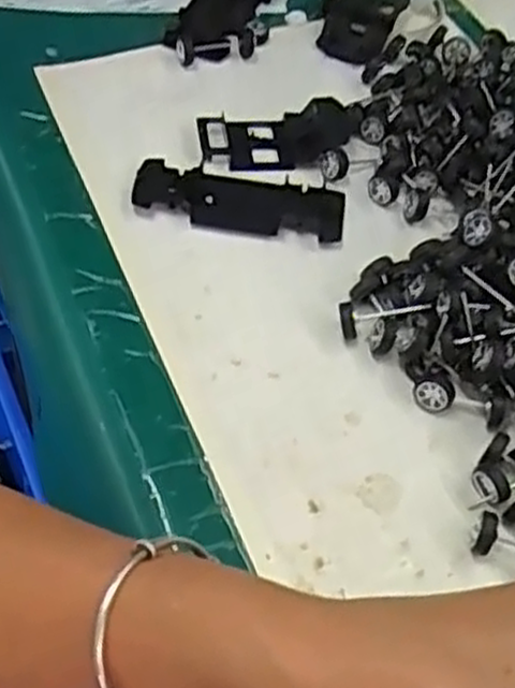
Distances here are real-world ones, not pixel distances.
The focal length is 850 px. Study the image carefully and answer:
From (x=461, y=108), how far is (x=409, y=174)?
71mm

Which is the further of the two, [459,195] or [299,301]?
[459,195]

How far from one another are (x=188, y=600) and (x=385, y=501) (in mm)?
174

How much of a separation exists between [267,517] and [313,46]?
37.5 cm

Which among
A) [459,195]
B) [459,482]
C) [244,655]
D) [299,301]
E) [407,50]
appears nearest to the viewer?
[244,655]

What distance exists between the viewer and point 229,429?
0.422 meters

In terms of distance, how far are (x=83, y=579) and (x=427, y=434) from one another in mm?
215

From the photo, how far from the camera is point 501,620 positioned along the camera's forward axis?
0.779 feet

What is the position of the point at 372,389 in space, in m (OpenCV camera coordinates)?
(0.060, 0.024, 0.447)

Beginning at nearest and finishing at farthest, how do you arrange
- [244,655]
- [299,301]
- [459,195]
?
[244,655] → [299,301] → [459,195]

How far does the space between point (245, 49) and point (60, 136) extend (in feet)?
0.515

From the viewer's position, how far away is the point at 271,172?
53.3 centimetres

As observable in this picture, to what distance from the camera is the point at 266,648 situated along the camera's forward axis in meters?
0.239

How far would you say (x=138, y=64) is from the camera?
590 mm

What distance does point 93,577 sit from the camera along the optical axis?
0.906ft

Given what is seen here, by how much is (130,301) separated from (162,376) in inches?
2.24

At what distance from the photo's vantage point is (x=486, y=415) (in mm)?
435

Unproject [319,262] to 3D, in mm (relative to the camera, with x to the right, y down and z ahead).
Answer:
(35, -46, 492)

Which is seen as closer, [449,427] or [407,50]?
[449,427]

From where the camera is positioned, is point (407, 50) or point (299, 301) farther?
point (407, 50)

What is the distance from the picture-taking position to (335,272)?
1.596 ft

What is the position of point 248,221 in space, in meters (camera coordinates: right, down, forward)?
(-0.006, -0.072, 0.507)

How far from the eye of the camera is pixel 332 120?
1.833 ft
